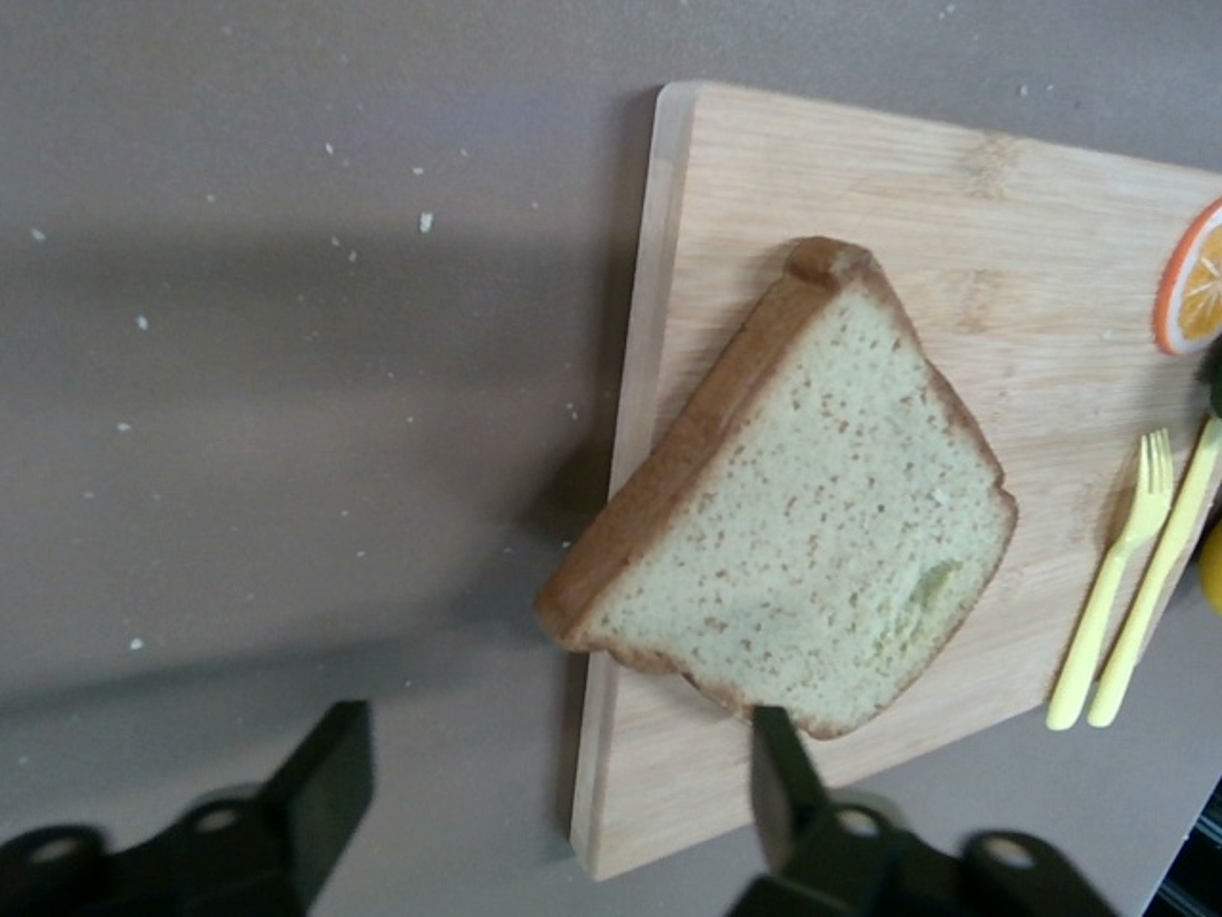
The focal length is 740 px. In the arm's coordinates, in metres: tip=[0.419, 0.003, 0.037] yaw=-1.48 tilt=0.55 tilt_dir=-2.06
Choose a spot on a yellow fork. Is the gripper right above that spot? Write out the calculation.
Yellow fork: at (1156, 472)
Spot straight below the gripper: (496, 621)
Error right in the picture ≈ 0.269 m
Error up in the picture ≈ -0.002 m
Picture right, in the arm's axes = (cos(yaw), sin(yaw)) = (cos(-1.48), sin(-1.48)) = (0.091, -0.996)
Picture up, in the arm's axes = (-sin(yaw), cos(yaw)) = (0.996, 0.091)
Move = error right · picture right + error up · picture up = 0.269 · (0.091, -0.996) + (-0.002) · (0.996, 0.091) = (0.022, -0.268) m
Target = tip + move = (0.419, 0.003) + (0.022, -0.268) = (0.441, -0.265) m
Distance to move = √(0.022² + (-0.268)²) = 0.269 m
Lined up (within 0.02 m)? 0.269 ≥ 0.02, so no
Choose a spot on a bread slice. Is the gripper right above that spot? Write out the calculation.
Bread slice: at (816, 520)
Spot straight below the gripper: (496, 621)
Error right in the picture ≈ 0.078 m
Error up in the picture ≈ 0.028 m
Picture right, in the arm's axes = (cos(yaw), sin(yaw)) = (cos(-1.48), sin(-1.48)) = (0.091, -0.996)
Picture up, in the arm's axes = (-sin(yaw), cos(yaw)) = (0.996, 0.091)
Move = error right · picture right + error up · picture up = 0.078 · (0.091, -0.996) + 0.028 · (0.996, 0.091) = (0.035, -0.075) m
Target = tip + move = (0.419, 0.003) + (0.035, -0.075) = (0.454, -0.072) m
Distance to move = √(0.035² + (-0.075)²) = 0.083 m
Lined up (within 0.02 m)? 0.083 ≥ 0.02, so no
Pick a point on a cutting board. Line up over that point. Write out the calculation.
Cutting board: at (1024, 249)
Spot straight below the gripper: (496, 621)
Error right in the picture ≈ 0.165 m
Error up in the picture ≈ 0.090 m
Picture right, in the arm's axes = (cos(yaw), sin(yaw)) = (cos(-1.48), sin(-1.48)) = (0.091, -0.996)
Picture up, in the arm's axes = (-sin(yaw), cos(yaw)) = (0.996, 0.091)
Move = error right · picture right + error up · picture up = 0.165 · (0.091, -0.996) + 0.090 · (0.996, 0.091) = (0.105, -0.156) m
Target = tip + move = (0.419, 0.003) + (0.105, -0.156) = (0.524, -0.153) m
Distance to move = √(0.105² + (-0.156)²) = 0.188 m
Lined up to begin with (within 0.02 m)? 0.188 ≥ 0.02, so no
